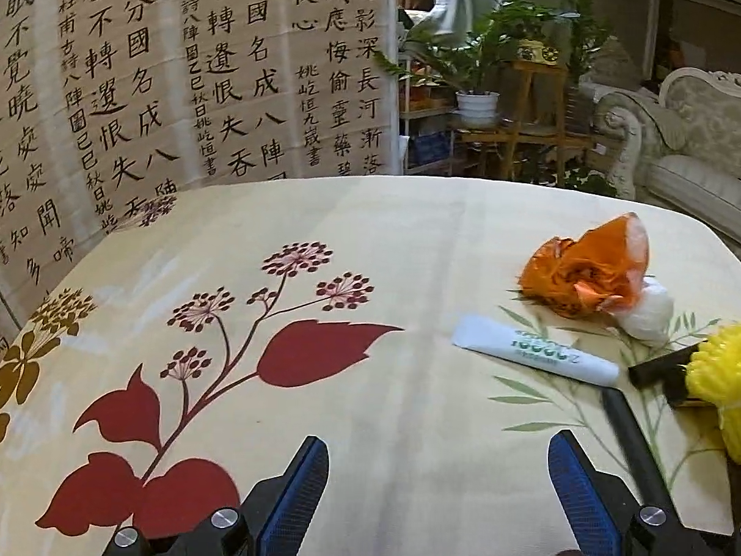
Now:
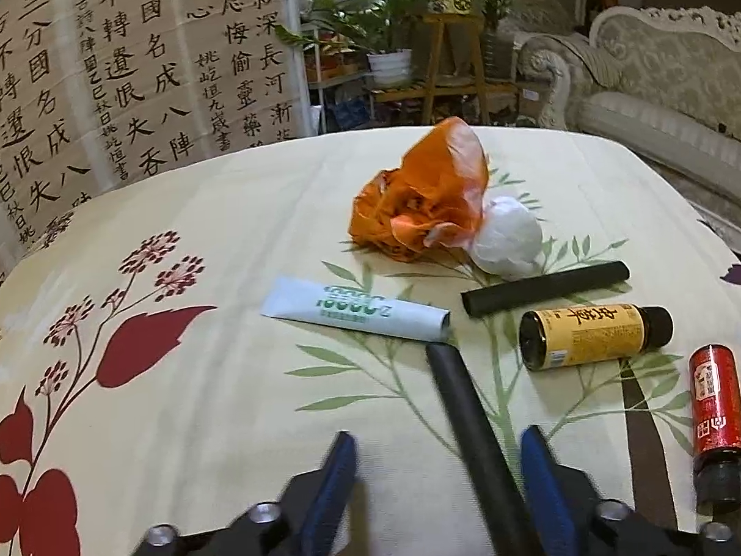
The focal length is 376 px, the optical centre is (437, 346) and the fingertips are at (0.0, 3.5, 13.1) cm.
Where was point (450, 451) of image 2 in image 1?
[623, 469]
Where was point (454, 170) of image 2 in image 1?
[625, 254]
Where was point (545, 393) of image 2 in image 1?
[678, 432]
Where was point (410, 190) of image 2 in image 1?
[587, 262]
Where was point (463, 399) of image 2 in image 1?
[632, 432]
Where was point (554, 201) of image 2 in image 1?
[666, 278]
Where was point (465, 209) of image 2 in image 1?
[629, 286]
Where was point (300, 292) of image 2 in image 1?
[489, 330]
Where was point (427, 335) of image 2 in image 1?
[606, 382]
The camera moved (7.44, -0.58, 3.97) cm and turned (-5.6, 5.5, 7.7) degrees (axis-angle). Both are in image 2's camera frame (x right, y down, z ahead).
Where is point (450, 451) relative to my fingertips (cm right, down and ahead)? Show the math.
In image 1: (623, 469)
Lens distortion: too large to triangulate
Estimated depth ≈ 13.0 cm
Right of the camera = (x - centre x) · depth / focal length = (450 - 437) · 13.0 / 376 = 0.4 cm
Down from the camera = (y - centre y) · depth / focal length = (451 - 346) · 13.0 / 376 = 3.6 cm
From the fingertips = (right, down, depth) - fingertips = (0.4, 3.6, 13.0) - (0.0, 3.5, 13.1) = (0.4, 0.1, -0.1) cm
Between the fingers? yes
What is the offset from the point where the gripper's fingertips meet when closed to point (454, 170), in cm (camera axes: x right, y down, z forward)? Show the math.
In image 1: (625, 254)
Lens distortion: too large to triangulate
Estimated depth ≈ 15.7 cm
Right of the camera ≈ 0.7 cm
Down from the camera ≈ -8.0 cm
From the fingertips = (right, down, depth) - fingertips = (0.7, -8.0, 15.7) - (0.0, 3.5, 13.1) = (0.7, -11.5, 2.6) cm
Between the fingers? no
